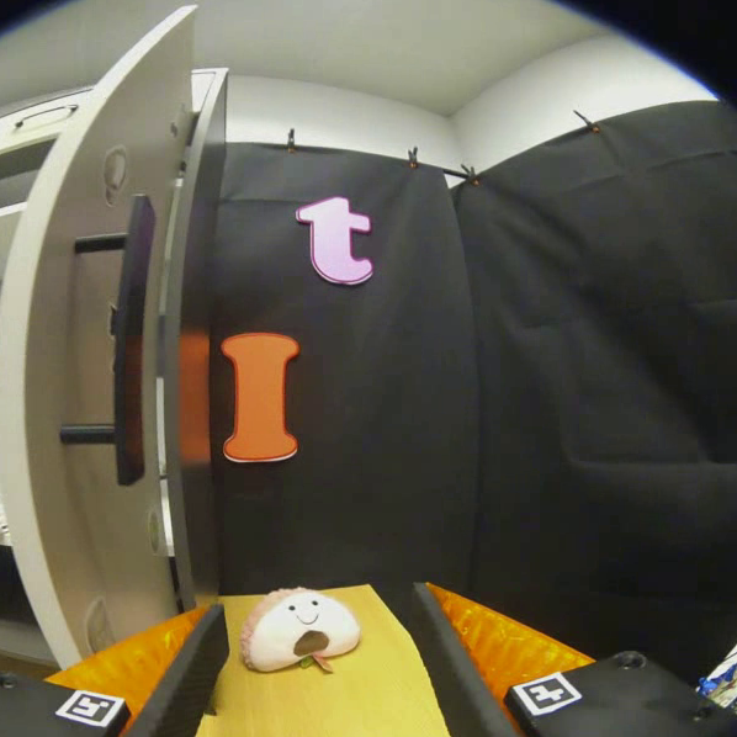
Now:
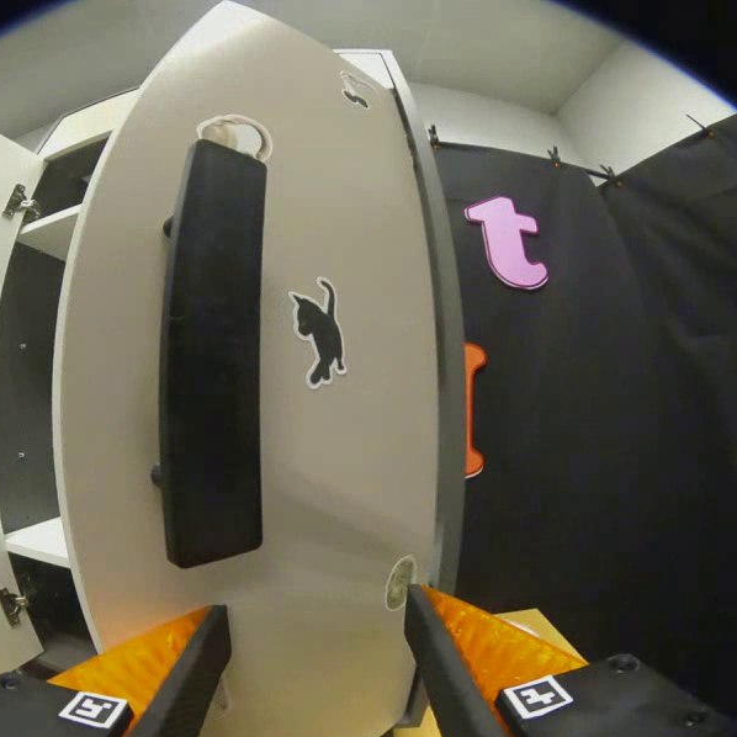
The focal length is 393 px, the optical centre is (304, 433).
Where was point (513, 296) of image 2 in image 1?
[333, 291]
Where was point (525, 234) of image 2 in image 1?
[355, 233]
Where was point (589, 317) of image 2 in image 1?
[411, 309]
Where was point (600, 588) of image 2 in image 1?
[433, 564]
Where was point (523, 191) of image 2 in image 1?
[364, 192]
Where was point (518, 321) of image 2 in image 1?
[336, 314]
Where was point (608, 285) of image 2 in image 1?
[437, 279]
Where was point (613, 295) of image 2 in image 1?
[441, 288]
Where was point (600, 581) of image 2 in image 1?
[431, 557]
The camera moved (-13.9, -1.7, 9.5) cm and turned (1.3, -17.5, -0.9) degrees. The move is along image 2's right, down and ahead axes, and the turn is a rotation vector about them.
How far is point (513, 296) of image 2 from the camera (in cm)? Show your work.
Match in image 1: (333, 291)
Lens distortion: too large to triangulate
Depth by eye ≈ 76.0 cm
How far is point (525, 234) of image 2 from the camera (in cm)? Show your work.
Match in image 1: (355, 233)
Lens distortion: too large to triangulate
Depth by eye ≈ 75.3 cm
